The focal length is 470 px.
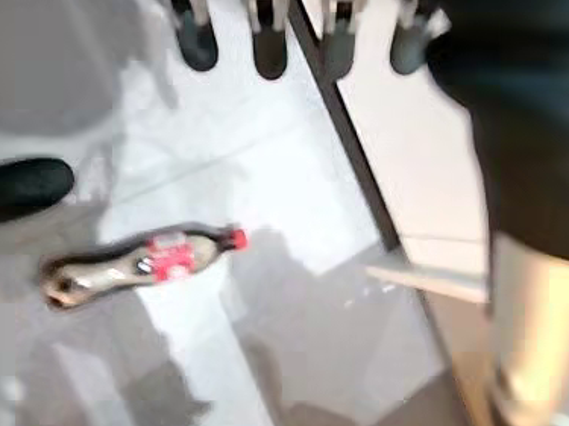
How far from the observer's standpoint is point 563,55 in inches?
3.47

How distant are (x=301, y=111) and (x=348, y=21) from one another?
0.85 meters

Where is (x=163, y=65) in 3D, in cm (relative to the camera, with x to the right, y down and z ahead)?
(-22.4, -27.5, 90.2)

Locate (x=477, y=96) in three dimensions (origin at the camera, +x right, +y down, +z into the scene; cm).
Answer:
(4.4, -2.7, 10.5)

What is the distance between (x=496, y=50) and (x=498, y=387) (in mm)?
133

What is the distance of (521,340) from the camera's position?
151 millimetres

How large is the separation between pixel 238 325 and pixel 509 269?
2.733 ft

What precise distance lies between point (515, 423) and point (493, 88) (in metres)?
0.14

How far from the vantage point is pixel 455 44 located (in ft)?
0.34

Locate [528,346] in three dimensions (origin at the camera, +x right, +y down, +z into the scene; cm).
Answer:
(7.9, 4.3, 15.0)

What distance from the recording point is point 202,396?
89.0 centimetres

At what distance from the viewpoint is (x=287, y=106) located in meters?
1.00

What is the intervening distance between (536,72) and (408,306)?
1.05 metres

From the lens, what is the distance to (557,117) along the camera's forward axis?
9.5 cm

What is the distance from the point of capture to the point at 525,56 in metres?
0.09

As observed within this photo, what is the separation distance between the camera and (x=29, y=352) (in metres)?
0.77

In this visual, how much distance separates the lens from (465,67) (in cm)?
10.4

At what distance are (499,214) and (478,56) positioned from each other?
4.8 centimetres
